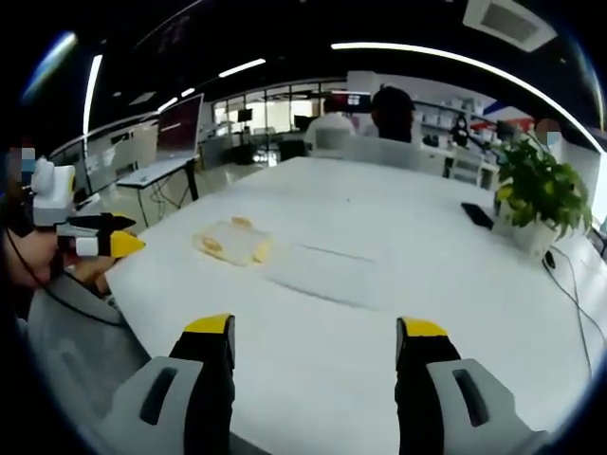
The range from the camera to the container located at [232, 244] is thirty-nine centimetres.
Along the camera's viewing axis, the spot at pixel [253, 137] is four hundred seventy-seven centimetres out.
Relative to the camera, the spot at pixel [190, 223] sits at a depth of forty-eight centimetres.
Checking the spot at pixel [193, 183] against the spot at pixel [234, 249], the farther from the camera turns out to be the spot at pixel [193, 183].
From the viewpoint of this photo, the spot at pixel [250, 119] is four hundred seventeen centimetres away.
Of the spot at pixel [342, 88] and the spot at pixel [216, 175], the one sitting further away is the spot at pixel [342, 88].
